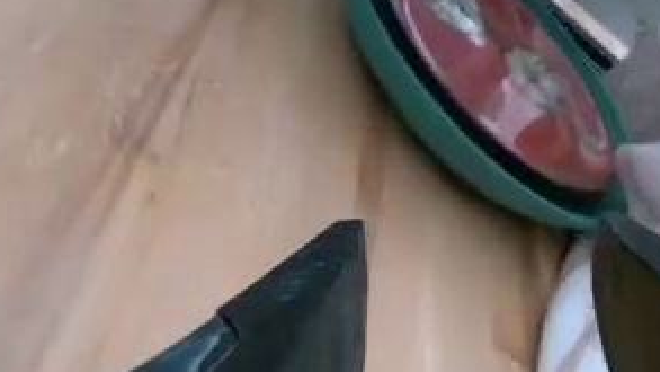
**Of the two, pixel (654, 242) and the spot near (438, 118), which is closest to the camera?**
It looks like pixel (654, 242) is nearer.

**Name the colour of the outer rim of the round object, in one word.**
Green

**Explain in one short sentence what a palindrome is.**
A palindrome is a word or phrase that reads the same forwards and backwards.

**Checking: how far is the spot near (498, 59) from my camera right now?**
It's about 0.439 m away.

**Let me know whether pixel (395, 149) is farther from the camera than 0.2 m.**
yes

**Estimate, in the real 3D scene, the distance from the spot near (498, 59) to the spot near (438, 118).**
The distance is about 0.106 m.

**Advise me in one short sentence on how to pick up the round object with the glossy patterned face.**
Grip it gently by its rim so the glossy face isn't scratched.

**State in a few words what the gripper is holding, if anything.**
Nothing between its jaws.

